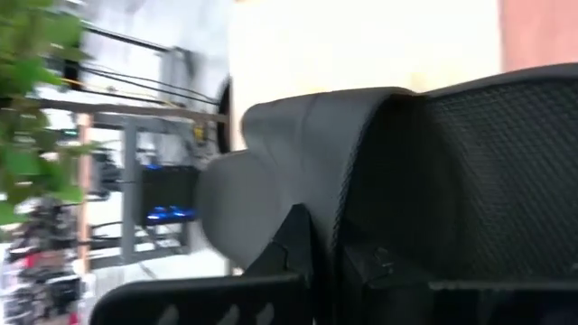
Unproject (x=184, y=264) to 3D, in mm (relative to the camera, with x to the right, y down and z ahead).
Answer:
(-968, 899, 2640)

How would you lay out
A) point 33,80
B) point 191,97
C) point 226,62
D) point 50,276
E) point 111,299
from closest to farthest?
point 111,299
point 33,80
point 226,62
point 191,97
point 50,276

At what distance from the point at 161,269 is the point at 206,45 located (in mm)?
2258

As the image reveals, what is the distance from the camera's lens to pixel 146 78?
2724 millimetres

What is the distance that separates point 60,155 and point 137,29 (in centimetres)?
390.0

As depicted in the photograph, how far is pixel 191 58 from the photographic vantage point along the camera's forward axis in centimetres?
246.4

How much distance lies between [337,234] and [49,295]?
4.109 m

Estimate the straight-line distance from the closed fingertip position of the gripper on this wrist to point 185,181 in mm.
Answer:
2322

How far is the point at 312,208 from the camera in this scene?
10.1 centimetres

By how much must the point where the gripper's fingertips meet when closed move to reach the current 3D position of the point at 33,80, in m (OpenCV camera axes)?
(-0.181, -0.076, 0.083)

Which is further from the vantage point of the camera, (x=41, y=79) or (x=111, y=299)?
(x=41, y=79)

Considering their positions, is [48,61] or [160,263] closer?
[48,61]

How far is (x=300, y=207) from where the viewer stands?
0.343 ft

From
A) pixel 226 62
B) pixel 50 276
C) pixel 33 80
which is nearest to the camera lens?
pixel 33 80

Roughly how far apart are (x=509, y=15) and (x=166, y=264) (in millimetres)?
3251

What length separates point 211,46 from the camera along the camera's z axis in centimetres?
222.3

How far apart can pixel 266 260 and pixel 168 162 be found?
2639mm

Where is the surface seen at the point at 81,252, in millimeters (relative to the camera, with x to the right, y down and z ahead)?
(-1574, 649, 2171)

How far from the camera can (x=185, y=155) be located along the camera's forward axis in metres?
2.432

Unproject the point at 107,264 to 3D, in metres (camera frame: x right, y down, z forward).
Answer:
(-1.436, 0.765, 2.254)

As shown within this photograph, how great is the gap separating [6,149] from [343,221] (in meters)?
0.215

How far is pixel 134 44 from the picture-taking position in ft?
8.731

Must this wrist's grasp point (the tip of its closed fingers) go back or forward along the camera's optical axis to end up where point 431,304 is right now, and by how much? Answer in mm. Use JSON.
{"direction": "back", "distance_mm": 73}

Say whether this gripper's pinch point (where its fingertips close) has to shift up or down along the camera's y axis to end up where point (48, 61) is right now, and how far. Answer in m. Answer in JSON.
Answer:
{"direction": "up", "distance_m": 0.094}

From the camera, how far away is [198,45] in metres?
2.380

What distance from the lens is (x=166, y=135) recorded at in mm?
2530

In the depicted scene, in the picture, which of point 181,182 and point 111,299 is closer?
point 111,299
